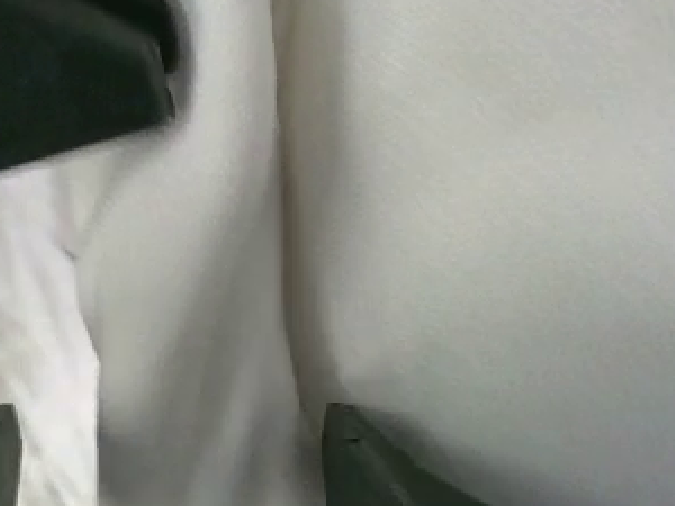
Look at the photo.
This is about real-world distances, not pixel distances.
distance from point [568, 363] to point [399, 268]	28 mm
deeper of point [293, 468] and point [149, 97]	point [293, 468]
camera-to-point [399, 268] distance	133 mm
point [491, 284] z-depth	122 mm
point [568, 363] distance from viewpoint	117 mm
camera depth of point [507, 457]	129 mm
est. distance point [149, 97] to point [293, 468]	72 mm
